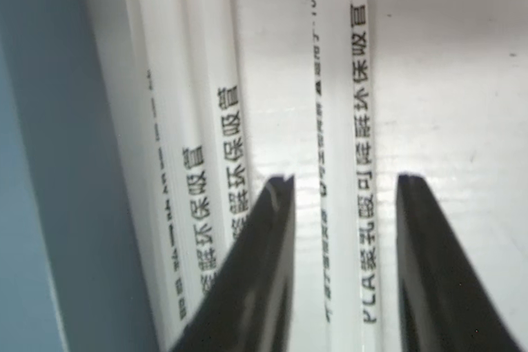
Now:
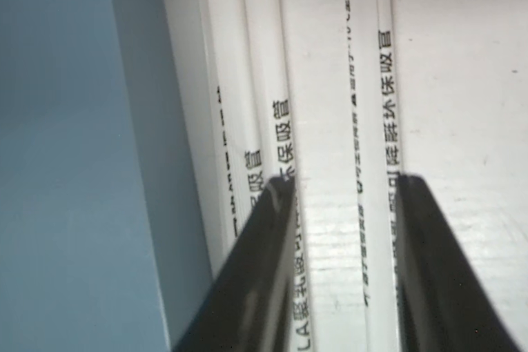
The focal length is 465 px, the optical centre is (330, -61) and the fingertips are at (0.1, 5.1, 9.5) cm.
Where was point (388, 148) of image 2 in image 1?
[359, 144]
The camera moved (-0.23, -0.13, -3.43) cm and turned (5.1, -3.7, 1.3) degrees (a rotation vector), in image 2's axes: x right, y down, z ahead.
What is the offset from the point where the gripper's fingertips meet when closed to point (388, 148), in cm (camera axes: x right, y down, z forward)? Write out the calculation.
Same point in image 1: (359, 144)
Lens distortion: small
Without the rotation = (359, 144) rotated by (-5.1, 3.7, -1.3) degrees = (397, 196)
Disparity in y = 196 − 148 = 48 px
Pixels from centre = 196 − (-61) = 257 px
Depth = (focal length × move down − pixels from centre × move ahead) / disparity = (465 × (-0.13) − 257 × (-3.43)) / 48 = (-60.45 − (-881.51)) / 48 = 821.06 / 48 = 17.1 cm
Right of the camera ≈ 2.1 cm
Down from the camera ≈ 7.2 cm
Offset = (right, down, depth) − fingertips = (2.1, 7.2, 17.1) − (0.1, 5.1, 9.5) = (2.0, 2.1, 7.6) cm
Between the fingers? no
